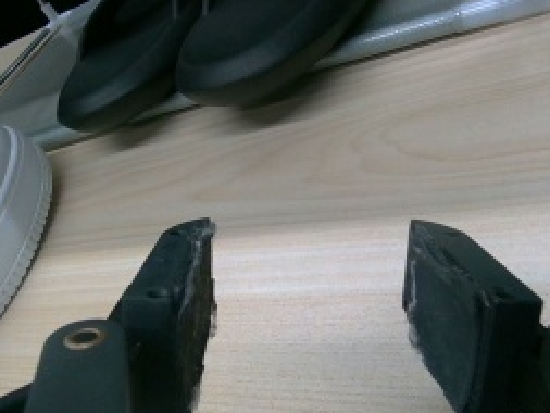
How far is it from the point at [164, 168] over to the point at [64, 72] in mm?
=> 235
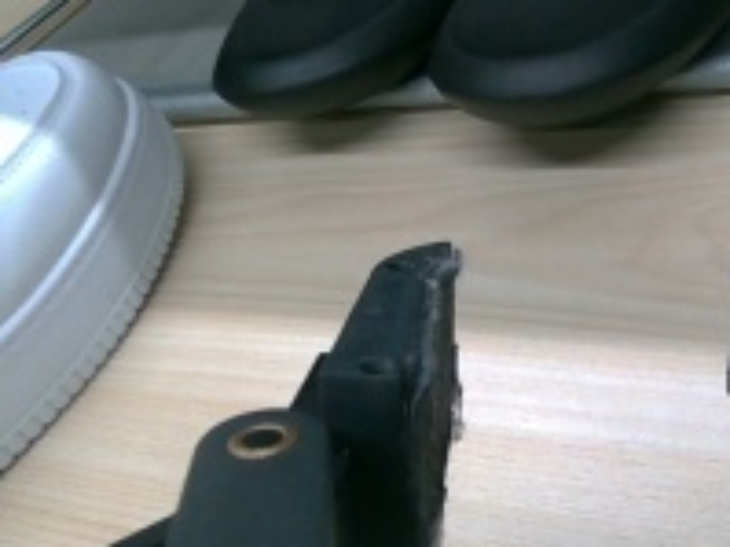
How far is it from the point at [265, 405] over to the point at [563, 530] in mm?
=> 91
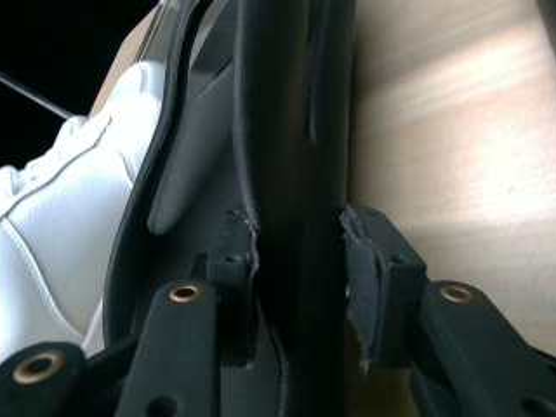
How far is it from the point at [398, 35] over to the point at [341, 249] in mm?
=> 133
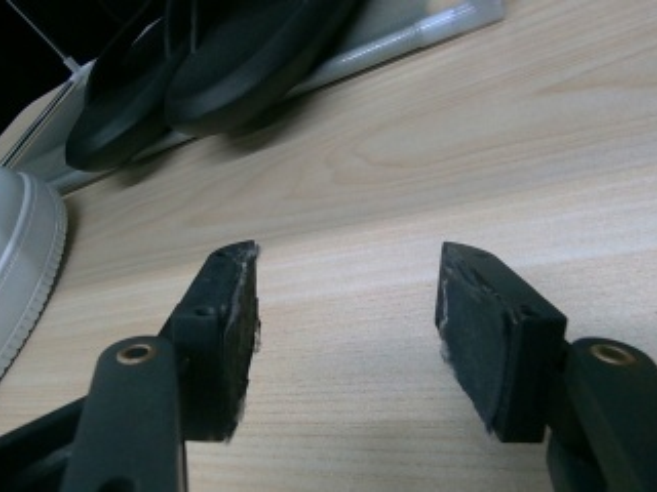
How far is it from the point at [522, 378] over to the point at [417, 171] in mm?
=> 101
